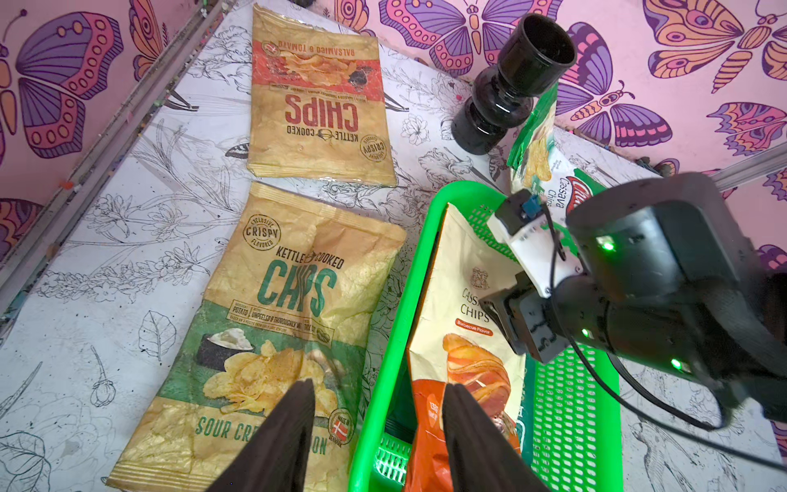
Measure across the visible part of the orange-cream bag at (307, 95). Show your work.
Physical size ≈ 20.7 cm
Edge pixels: (251, 93), (383, 98)
Apparent size = √((383 - 251)² + (98 - 93)²) = 132 px
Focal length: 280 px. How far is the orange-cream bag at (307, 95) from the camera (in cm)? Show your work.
Distance = focal length · physical size / apparent size = 280 · 20.7 / 132 = 43.9 cm
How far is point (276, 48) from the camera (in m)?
0.457
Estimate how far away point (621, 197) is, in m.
0.169
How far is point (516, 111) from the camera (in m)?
0.424
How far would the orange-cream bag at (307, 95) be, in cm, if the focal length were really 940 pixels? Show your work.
Distance = focal length · physical size / apparent size = 940 · 20.7 / 132 = 147.4 cm
